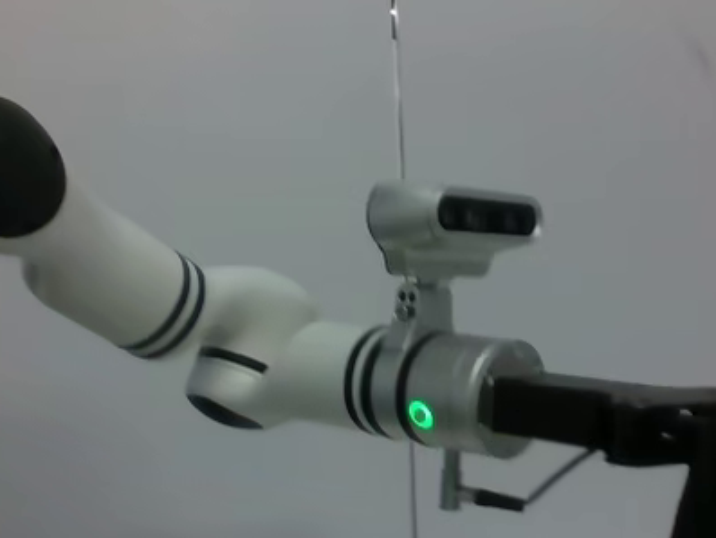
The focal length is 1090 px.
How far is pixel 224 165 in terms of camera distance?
816 mm

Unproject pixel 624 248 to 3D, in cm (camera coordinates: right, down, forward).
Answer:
(20.6, -1.6, 84.3)

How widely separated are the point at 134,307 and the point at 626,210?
447mm

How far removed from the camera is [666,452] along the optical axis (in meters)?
0.459

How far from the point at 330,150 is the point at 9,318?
0.868 feet

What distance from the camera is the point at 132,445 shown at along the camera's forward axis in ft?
2.628

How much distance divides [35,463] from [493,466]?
34.1 centimetres

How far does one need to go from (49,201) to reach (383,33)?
0.417 metres

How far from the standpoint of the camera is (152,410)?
80.3 cm

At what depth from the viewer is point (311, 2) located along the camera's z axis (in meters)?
0.825

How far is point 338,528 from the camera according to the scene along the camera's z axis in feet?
2.672

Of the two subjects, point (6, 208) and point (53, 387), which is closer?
point (6, 208)

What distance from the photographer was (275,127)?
82.0cm

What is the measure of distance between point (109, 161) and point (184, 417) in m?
0.196

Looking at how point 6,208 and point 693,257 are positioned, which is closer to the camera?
point 6,208

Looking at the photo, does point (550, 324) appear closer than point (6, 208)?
No

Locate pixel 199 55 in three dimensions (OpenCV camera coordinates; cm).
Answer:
(-11.6, -15.7, 81.6)

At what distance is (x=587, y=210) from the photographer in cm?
84.1

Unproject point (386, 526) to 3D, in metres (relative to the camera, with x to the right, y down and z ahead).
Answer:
(0.022, 0.195, 0.819)

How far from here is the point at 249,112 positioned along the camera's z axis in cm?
81.9

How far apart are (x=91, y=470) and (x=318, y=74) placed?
33.7 centimetres
